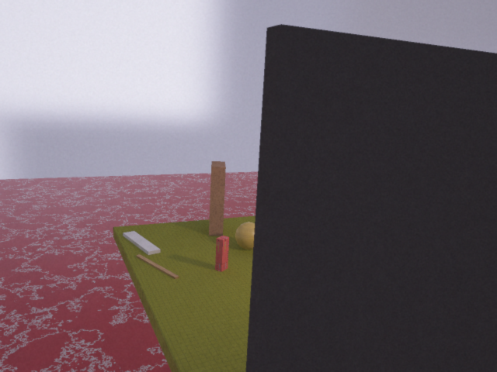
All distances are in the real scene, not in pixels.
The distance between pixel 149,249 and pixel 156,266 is 3.3 inches.
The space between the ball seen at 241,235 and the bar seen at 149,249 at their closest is 7.0 inches.
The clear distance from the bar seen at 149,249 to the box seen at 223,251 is 6.1 inches.
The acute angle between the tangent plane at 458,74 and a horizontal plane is 90°.
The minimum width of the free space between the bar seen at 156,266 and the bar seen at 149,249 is 0.7 inches.
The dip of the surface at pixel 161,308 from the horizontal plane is 0°.
